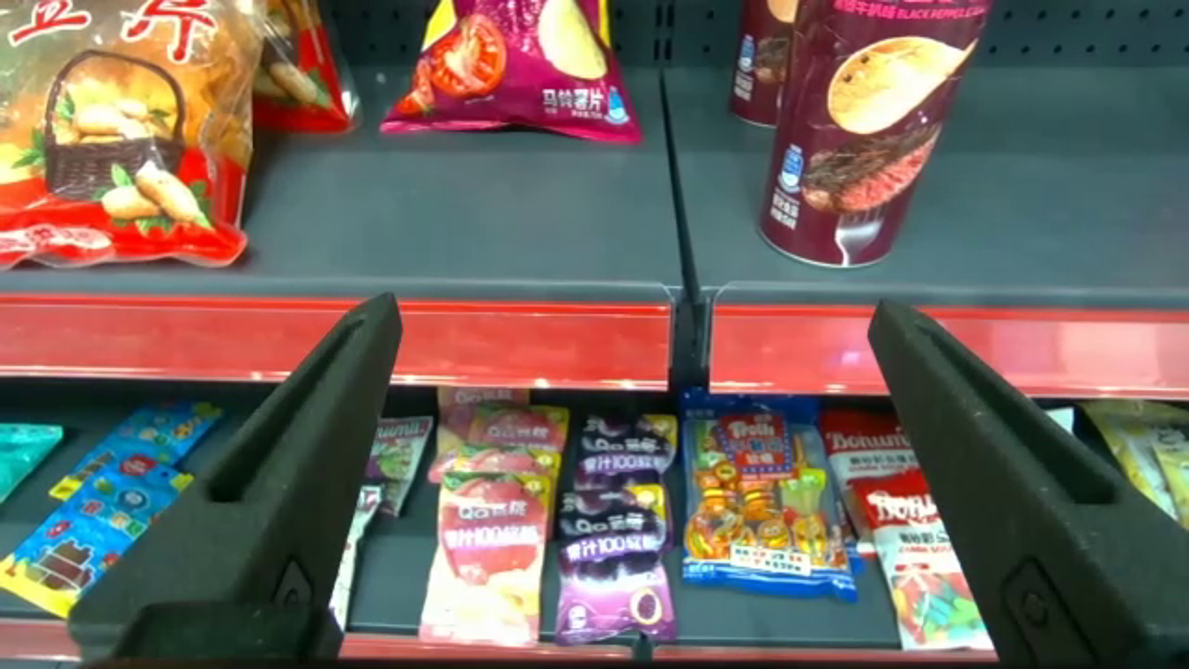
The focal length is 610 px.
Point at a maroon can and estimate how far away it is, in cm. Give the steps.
Location: (881, 49)
Opposite edges: (783, 110), (937, 138)
Span in pixels = sqrt((937 - 783)**2 + (138 - 110)**2) = 157 px
Actual span ~ 6.3 cm
Distance from the camera = focal length * actual span / span in pixels = 610 * 6.3 / 157 = 24.5 cm
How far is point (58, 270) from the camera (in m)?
0.248
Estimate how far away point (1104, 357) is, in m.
0.256
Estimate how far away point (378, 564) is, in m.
0.566
